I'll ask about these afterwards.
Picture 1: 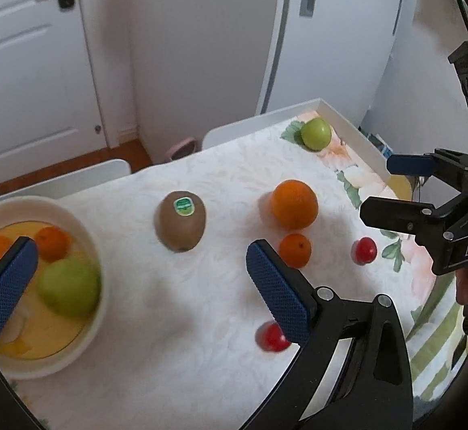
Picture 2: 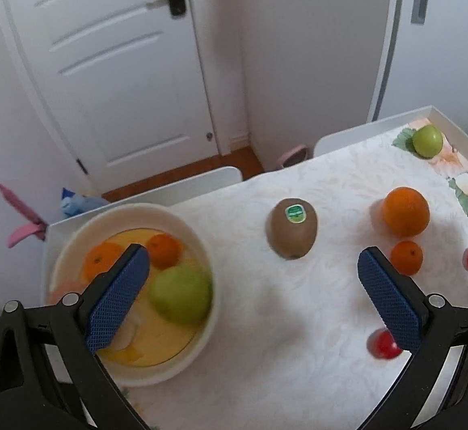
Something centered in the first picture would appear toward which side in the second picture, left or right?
right
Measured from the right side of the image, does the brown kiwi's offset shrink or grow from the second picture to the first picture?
grow
